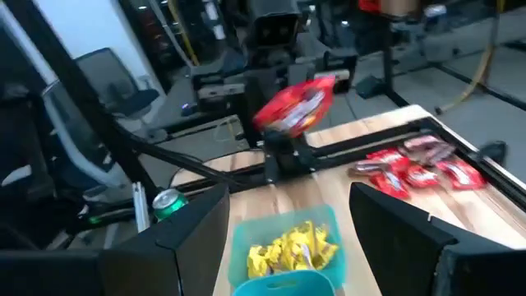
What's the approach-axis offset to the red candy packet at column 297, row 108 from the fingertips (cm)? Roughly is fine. The gripper's remaining advance to be level with the red candy packet at column 297, row 108 is 12 centimetres.
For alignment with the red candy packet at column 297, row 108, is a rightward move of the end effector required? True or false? True.
